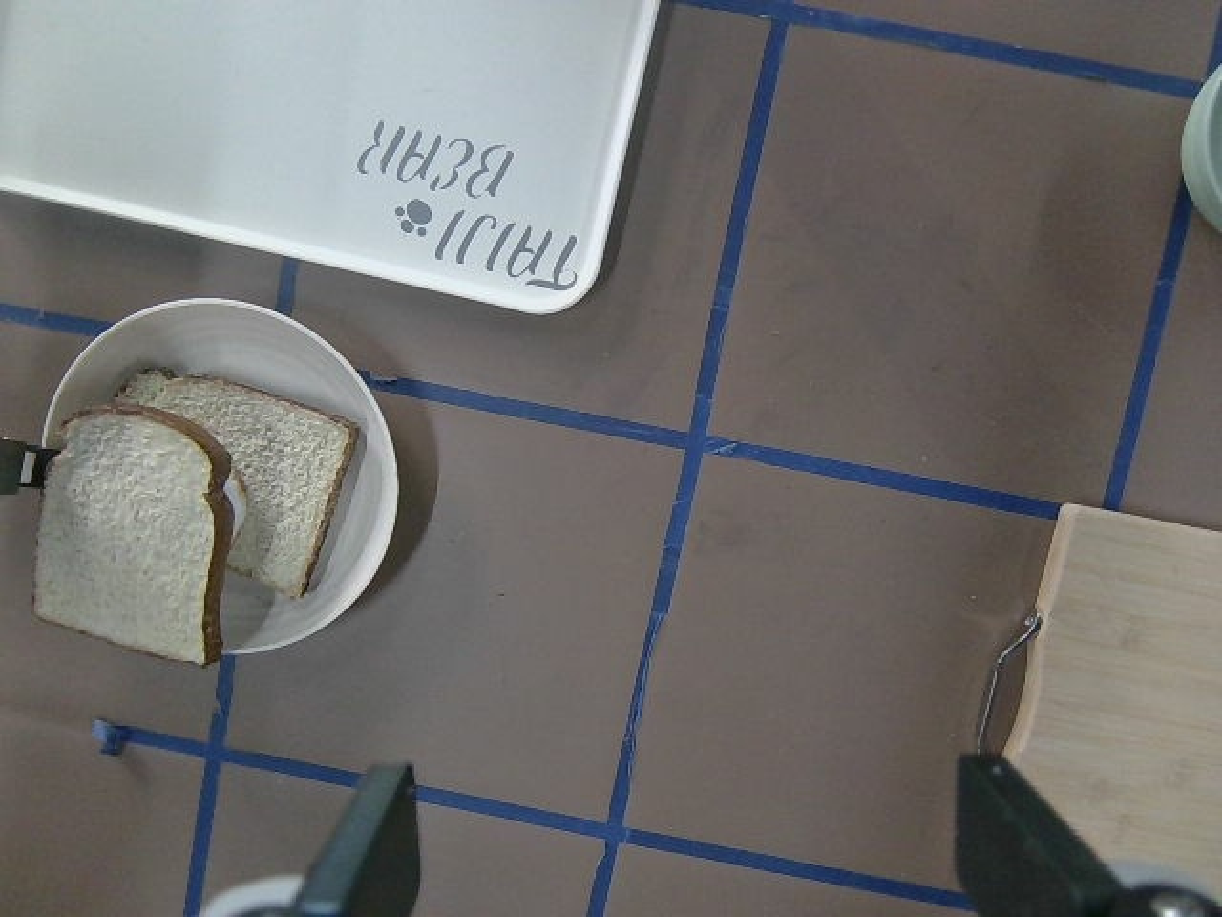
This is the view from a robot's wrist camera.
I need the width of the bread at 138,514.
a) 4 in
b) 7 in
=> a
